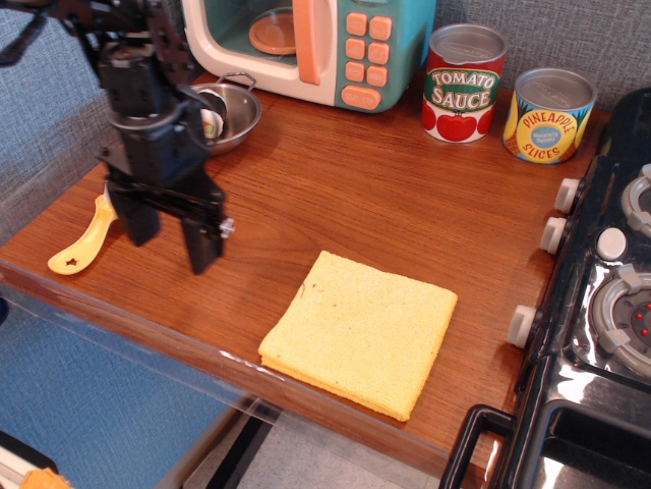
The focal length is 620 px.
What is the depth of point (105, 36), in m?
0.34
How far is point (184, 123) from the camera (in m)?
0.37
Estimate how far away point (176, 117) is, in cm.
35.5
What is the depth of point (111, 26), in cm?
29.6
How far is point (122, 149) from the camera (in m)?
0.41
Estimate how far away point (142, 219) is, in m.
0.43
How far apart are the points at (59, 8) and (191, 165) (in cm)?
13.5
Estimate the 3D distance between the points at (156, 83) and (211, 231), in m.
0.10
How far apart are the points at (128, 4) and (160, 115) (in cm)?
7.2
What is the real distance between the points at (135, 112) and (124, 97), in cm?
1.0
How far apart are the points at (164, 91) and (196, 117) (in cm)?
3.3
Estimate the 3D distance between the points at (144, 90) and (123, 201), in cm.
9.7
